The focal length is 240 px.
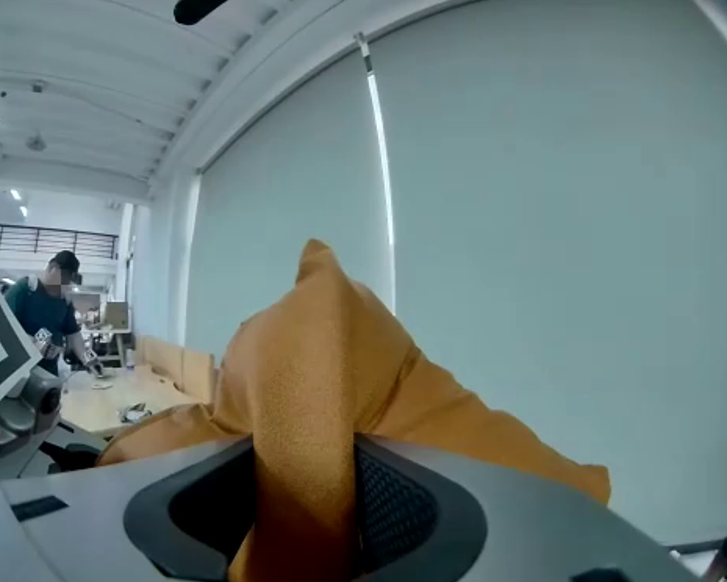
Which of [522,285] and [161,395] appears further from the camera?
[161,395]

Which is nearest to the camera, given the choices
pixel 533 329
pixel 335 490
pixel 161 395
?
pixel 335 490

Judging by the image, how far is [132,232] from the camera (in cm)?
329.2

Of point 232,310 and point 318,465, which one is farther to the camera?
point 232,310

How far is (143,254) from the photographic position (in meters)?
1.919

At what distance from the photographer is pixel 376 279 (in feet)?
2.735

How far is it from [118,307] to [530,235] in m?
3.942

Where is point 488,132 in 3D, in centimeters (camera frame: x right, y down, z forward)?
(40.6, -49.4, 65.8)

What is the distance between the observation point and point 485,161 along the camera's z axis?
0.665 m

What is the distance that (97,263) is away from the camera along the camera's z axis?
10.706 ft

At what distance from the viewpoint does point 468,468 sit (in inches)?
2.52

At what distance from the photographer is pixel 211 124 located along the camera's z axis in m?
1.268

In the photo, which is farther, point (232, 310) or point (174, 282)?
point (174, 282)

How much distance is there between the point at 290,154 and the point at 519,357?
126.5cm

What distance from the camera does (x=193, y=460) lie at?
55 mm

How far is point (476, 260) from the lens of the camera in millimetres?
671

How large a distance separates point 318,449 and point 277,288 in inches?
40.96

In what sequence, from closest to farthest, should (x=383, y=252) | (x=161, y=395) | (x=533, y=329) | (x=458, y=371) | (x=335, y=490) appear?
(x=335, y=490) → (x=533, y=329) → (x=458, y=371) → (x=383, y=252) → (x=161, y=395)

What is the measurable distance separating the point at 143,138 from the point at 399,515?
2.626 meters

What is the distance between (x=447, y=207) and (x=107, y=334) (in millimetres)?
3647

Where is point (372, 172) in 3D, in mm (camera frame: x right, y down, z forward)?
(46, -443, 860)

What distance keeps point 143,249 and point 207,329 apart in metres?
1.672

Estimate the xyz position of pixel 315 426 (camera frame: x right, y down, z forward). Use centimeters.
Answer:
(-1.8, 5.5, 8.5)
